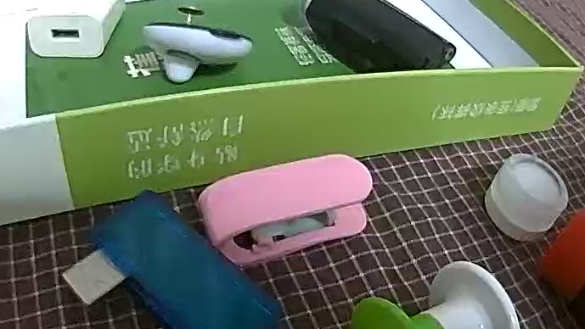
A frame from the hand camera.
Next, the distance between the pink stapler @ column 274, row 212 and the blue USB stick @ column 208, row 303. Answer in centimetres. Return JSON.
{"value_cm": 3.0}

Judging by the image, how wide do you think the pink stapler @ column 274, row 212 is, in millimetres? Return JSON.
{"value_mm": 25}

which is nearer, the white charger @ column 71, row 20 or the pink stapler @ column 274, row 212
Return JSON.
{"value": "pink stapler"}

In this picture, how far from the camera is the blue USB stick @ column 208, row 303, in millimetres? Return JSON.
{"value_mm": 125}

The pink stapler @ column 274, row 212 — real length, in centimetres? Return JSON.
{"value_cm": 4.7}

